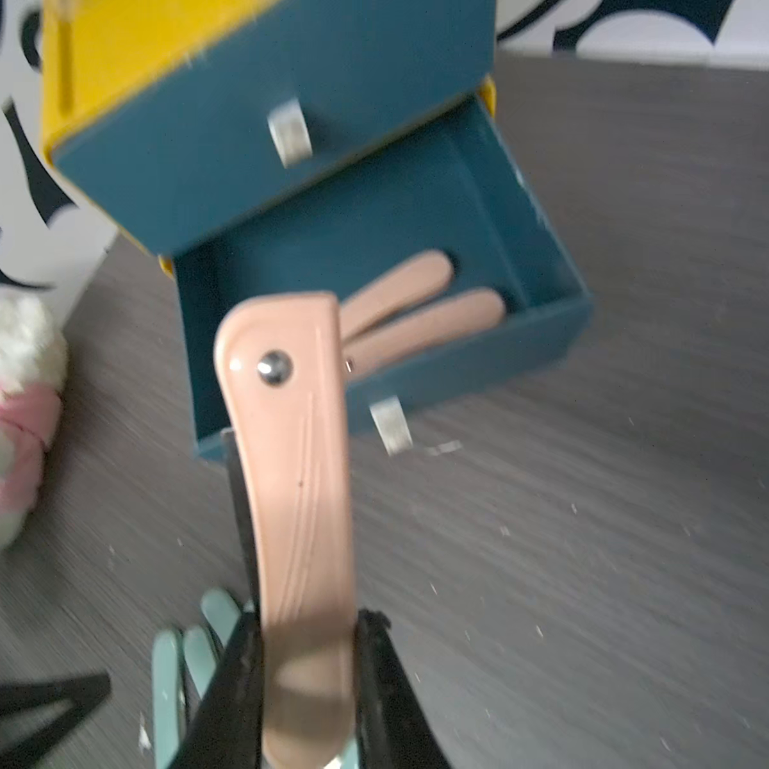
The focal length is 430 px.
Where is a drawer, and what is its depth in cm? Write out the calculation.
Location: (156, 132)
Edge pixels: (43, 127), (413, 127)
Span in the image = 413 - 43 = 370 px
Physical span ≈ 15.6 cm
Depth = focal length × physical span / span in the image = 430 × 15.6 / 370 = 18.1 cm
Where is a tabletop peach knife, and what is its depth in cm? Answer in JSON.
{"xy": [279, 334], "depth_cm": 7.3}
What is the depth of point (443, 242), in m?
0.26
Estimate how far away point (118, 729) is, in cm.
32.1
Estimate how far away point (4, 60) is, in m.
0.41
